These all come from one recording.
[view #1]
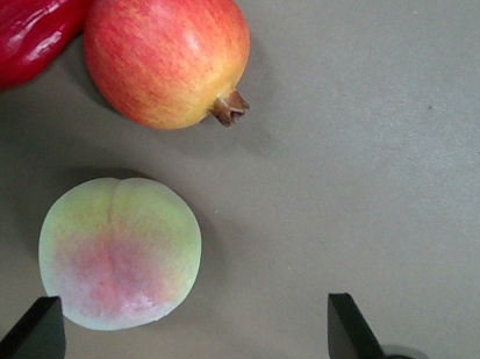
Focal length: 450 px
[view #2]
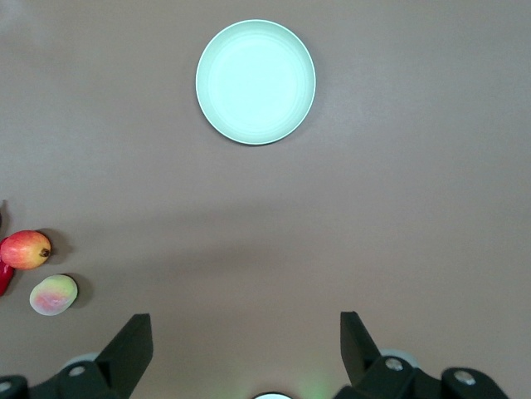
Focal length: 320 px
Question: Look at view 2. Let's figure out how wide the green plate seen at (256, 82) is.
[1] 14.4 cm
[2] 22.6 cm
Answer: [2] 22.6 cm

